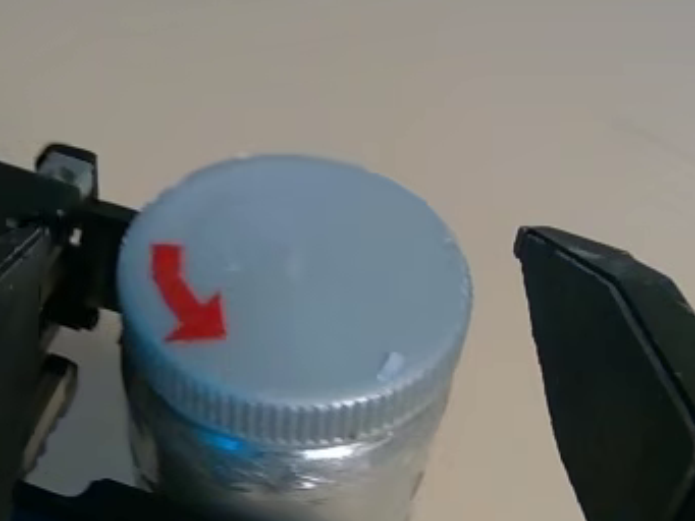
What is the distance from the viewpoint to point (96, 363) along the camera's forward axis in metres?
0.314

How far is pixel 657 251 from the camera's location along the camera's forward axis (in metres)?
0.431

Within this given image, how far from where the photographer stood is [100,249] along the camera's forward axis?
6.95 inches

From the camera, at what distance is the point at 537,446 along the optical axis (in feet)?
1.088

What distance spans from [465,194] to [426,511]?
0.190 metres

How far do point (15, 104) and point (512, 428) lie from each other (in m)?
0.310

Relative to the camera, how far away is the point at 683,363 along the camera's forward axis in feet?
0.308

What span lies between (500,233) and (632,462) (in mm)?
329

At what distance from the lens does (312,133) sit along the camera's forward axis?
45.6 cm

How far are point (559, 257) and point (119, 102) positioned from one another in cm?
37.7

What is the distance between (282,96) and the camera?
0.478 metres

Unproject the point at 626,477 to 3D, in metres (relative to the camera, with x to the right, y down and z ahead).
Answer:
(0.031, 0.025, 0.099)

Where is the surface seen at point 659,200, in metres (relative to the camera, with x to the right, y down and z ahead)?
(0.166, -0.033, 0.462)

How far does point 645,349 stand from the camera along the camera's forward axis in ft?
0.317

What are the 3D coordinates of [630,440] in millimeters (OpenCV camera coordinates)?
(32, 20, 98)

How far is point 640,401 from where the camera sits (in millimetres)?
97
